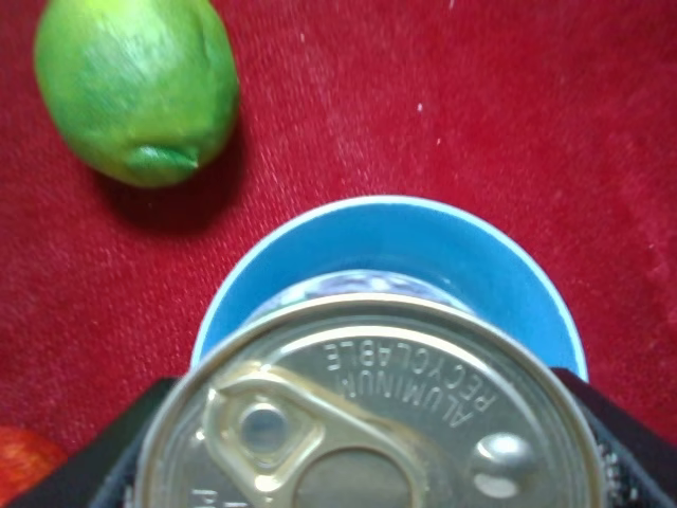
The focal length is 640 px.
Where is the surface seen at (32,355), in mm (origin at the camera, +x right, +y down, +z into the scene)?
(-111, 36, 235)

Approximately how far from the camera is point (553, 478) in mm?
87

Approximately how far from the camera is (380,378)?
90 mm

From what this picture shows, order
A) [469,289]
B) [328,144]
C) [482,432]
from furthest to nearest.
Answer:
[328,144] → [469,289] → [482,432]

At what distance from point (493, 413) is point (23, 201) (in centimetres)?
21.0

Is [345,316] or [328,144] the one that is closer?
[345,316]

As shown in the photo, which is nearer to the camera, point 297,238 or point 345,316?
point 345,316

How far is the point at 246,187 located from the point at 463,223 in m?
0.09

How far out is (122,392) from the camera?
234 millimetres

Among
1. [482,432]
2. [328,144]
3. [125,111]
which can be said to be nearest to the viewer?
[482,432]

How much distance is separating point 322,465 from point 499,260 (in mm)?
124

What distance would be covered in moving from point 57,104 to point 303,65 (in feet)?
0.30

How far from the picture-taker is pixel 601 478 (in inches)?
3.46

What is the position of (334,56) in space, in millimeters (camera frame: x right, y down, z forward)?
(-2, -76, 247)

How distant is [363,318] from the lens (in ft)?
0.30

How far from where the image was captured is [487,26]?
249mm

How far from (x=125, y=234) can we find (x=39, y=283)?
3.5 centimetres

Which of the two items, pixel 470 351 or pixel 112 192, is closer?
pixel 470 351

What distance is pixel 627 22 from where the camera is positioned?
0.820ft

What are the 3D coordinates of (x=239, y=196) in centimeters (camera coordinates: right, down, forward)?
(-3.8, -2.2, 24.2)

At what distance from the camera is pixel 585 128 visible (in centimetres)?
24.7

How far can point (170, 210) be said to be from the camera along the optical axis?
241 mm

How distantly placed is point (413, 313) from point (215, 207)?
0.538ft
